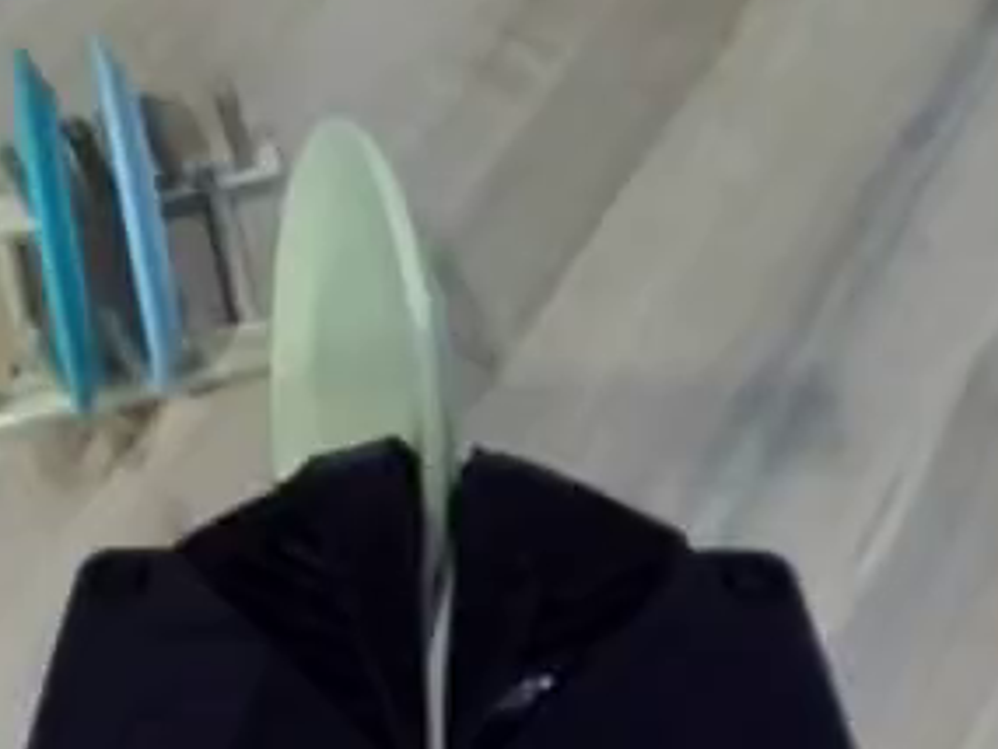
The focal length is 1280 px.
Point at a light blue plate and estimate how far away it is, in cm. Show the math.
Position in the image: (120, 103)
Edge pixels: (111, 51), (171, 382)
Apparent size = √((171 − 111)² + (382 − 51)²) = 336 px
Actual size ≈ 9.6 cm
Depth = focal length × actual size / apparent size = 1280 × 9.6 / 336 = 36.6 cm
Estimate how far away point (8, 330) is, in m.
0.459
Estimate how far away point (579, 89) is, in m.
0.488
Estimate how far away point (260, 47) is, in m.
0.491
